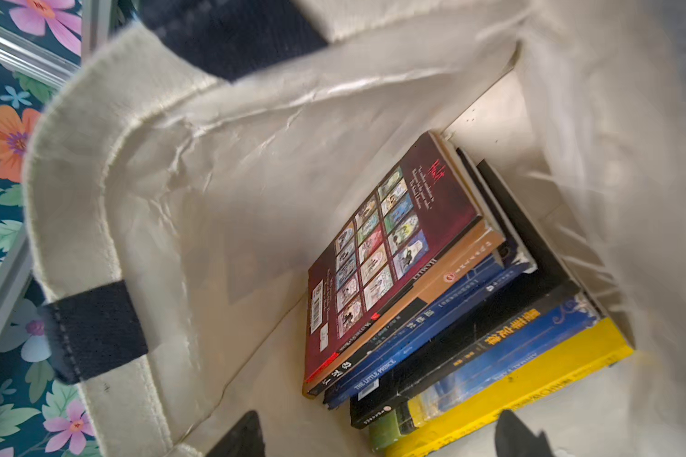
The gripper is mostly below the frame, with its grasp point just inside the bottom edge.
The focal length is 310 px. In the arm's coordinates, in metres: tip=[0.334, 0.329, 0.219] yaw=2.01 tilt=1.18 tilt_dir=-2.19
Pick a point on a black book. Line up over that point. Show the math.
Black book: pixel (539, 290)
Spot straight below the gripper: (593, 428)
Offset right in the image ≈ 0.013 m, after correcting for the viewing angle (in raw pixels, the point is left of the landing spot)
Offset up in the image ≈ 0.071 m
Image right, in the arm's axes = (cos(yaw), sin(yaw)) = (cos(2.01), sin(2.01)) = (-0.425, 0.905)
Image up, in the arm's axes = (-sin(yaw), cos(yaw)) = (-0.905, -0.425)
Move = offset right · image right + offset up · image up = 0.013 · (-0.425, 0.905) + 0.071 · (-0.905, -0.425) = (-0.070, -0.018) m
New position = tip + move = (0.334, 0.329) + (-0.070, -0.018) = (0.264, 0.311) m
Length of the move = √((-0.070)² + (-0.018)²) = 0.072 m
Lined up already (within 0.02 m)? 0.072 ≥ 0.02, so no
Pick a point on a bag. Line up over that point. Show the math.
Bag: pixel (198, 180)
Spot straight below the gripper: (593, 428)
Offset right in the image ≈ -0.084 m
Offset up in the image ≈ 0.112 m
Image right, in the arm's axes = (cos(yaw), sin(yaw)) = (cos(2.01), sin(2.01)) = (-0.425, 0.905)
Image up, in the arm's axes = (-sin(yaw), cos(yaw)) = (-0.905, -0.425)
Move = offset right · image right + offset up · image up = -0.084 · (-0.425, 0.905) + 0.112 · (-0.905, -0.425) = (-0.066, -0.124) m
New position = tip + move = (0.334, 0.329) + (-0.066, -0.124) = (0.268, 0.205) m
Length of the move = √((-0.066)² + (-0.124)²) = 0.140 m
Lined up already (within 0.02 m)? 0.140 ≥ 0.02, so no
